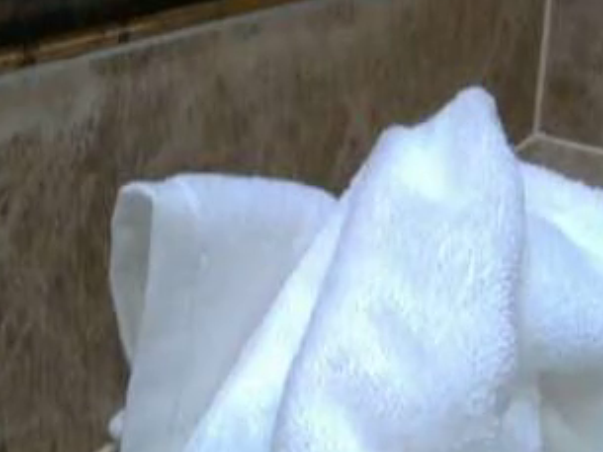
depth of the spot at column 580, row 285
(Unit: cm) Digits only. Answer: 18.3
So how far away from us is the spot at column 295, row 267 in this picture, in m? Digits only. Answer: 0.228
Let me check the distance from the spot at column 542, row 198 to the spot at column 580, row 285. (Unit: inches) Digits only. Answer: 1.6
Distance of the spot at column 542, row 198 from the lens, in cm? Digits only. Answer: 21.9
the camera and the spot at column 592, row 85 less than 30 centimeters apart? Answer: No.
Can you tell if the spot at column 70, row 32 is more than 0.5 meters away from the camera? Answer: No.
